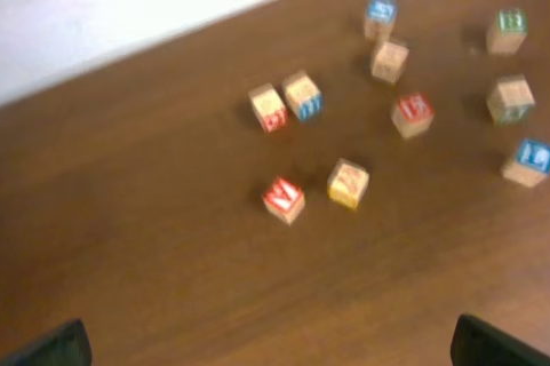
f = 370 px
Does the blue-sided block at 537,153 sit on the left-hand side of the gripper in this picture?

No.

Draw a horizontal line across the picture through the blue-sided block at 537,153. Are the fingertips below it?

Yes.

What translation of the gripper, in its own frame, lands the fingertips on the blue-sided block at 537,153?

10.3 inches right, 1.6 inches down, 11.0 inches forward.

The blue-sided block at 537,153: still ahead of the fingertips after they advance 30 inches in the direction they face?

No.

